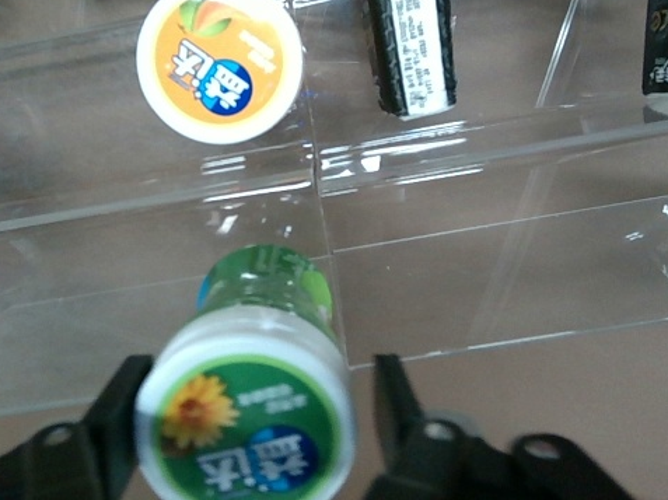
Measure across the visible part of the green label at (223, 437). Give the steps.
Physical size ≈ 4.4 cm
Endpoints: (153, 437), (339, 437)
Size in pixels = 339 − 153 = 186 px
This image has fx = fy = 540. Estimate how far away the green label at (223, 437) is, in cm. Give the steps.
Depth = focal length × physical size ÷ size in pixels = 540 × 4.4 ÷ 186 = 12.8 cm
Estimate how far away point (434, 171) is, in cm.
34.8
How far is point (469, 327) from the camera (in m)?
0.366
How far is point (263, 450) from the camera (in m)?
0.127
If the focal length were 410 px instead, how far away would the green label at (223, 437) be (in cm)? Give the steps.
Depth = focal length × physical size ÷ size in pixels = 410 × 4.4 ÷ 186 = 9.7 cm
